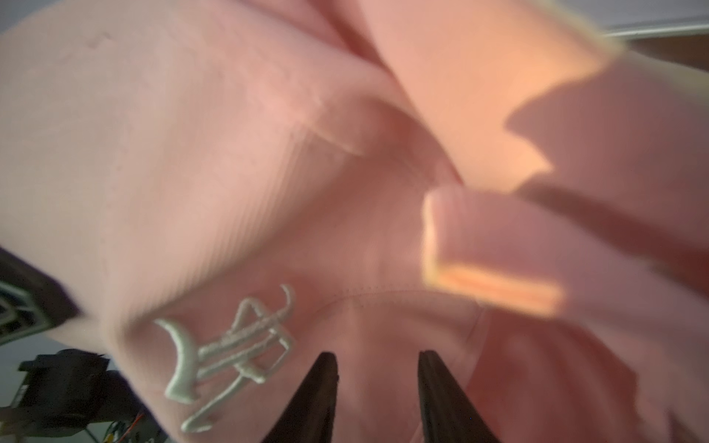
Identify whichever of the spot at pixel (150, 113) and the spot at pixel (291, 377) lies farther from the camera.
Answer: The spot at pixel (291, 377) lies farther out.
What's the as-the-crow-flies distance from the spot at pixel (331, 399) to the spot at pixel (185, 65)? Use centimetres.
Answer: 10.5 cm
Estimate the real-world distance between the spot at pixel (224, 92) and the spot at pixel (314, 417). Use centimetres.
Answer: approx 8.9 cm
How far back from the lens is the spot at pixel (314, 417)? Use centimetres.
Answer: Roughly 7.5 cm from the viewpoint.
